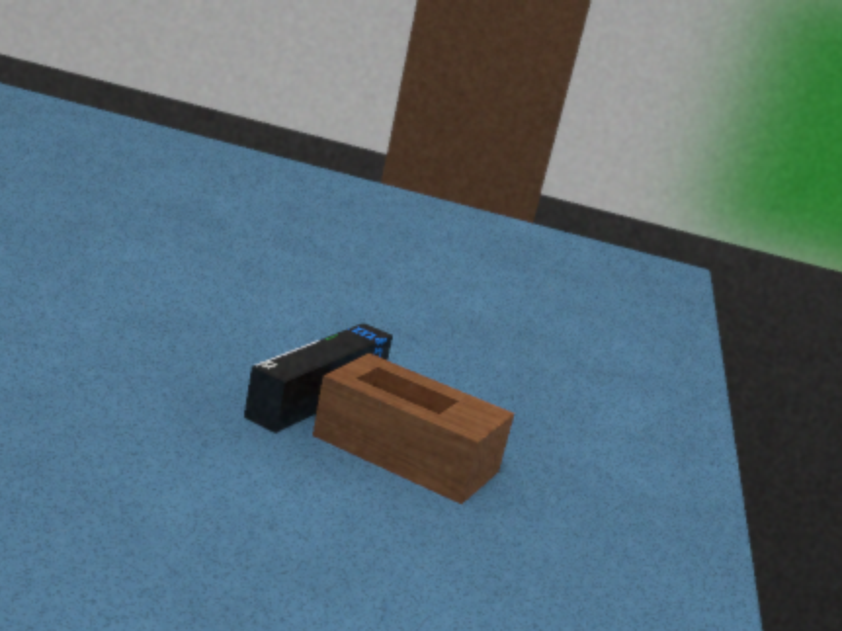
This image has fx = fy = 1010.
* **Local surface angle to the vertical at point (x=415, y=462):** 0 deg
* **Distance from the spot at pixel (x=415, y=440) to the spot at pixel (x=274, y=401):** 0.064 meters
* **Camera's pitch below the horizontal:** 20 deg
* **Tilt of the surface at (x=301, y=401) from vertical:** 0 deg
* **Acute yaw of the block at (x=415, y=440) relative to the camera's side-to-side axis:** 28 deg
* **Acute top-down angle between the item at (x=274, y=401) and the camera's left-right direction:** 60 deg
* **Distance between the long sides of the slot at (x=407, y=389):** 0.019 meters
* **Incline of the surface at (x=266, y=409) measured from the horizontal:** 90 deg
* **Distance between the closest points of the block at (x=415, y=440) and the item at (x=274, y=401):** 0.009 meters
